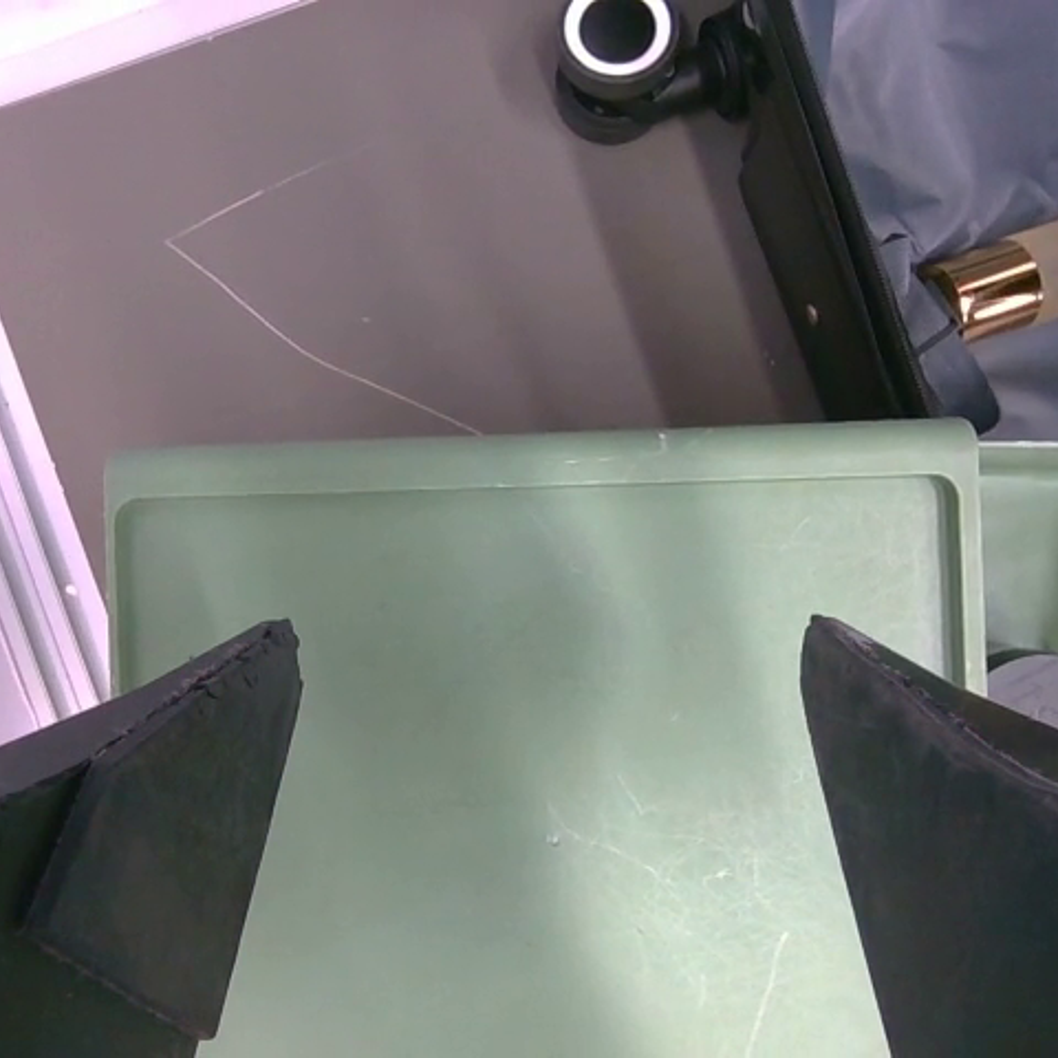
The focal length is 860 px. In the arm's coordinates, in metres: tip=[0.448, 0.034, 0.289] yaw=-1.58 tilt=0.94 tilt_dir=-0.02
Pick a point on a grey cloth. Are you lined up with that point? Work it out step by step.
Grey cloth: pixel (986, 120)
Where the gripper would land if lowered straight down: (546, 629)
Gap right in the image ≈ 0.209 m
Gap up in the image ≈ 0.228 m
Image right, in the arm's axes = (cos(yaw), sin(yaw)) = (cos(-1.58), sin(-1.58)) = (-0.009, -1.000)
Image up, in the arm's axes = (-sin(yaw), cos(yaw)) = (1.000, -0.009)
Move = gap right × image right + gap up × image up = 0.209 × (-0.009, -1.000) + 0.228 × (1.000, -0.009) = (0.226, -0.211) m
Target = tip + move = (0.448, 0.034) + (0.226, -0.211) = (0.674, -0.177) m
Distance to move = √(0.226² + (-0.211)²) = 0.309 m
Lined up (within 0.02 m)? 0.309 ≥ 0.02, so no
